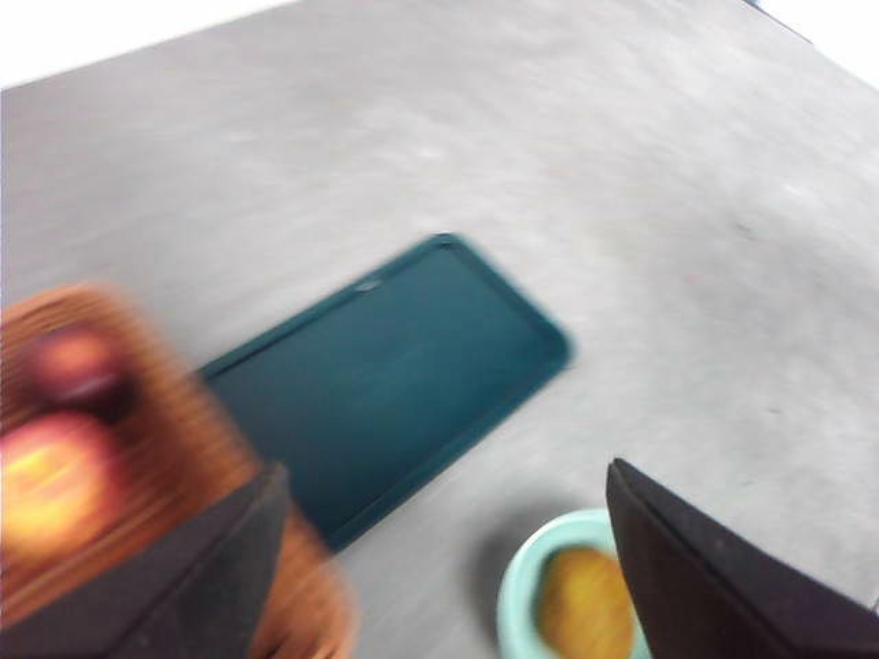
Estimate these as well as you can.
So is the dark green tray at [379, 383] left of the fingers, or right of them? left
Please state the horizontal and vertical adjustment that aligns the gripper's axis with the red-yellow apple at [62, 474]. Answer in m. 0.202 left / 0.113 down
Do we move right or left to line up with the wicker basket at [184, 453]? left
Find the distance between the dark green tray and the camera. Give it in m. 0.464
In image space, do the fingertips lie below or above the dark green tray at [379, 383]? below
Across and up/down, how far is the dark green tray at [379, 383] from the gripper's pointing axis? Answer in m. 0.053 left / 0.129 down
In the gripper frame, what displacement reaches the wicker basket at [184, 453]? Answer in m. 0.167 left / 0.138 down / 0.234 forward
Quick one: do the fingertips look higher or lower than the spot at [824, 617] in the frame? higher
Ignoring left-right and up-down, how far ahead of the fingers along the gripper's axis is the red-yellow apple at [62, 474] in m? 0.174
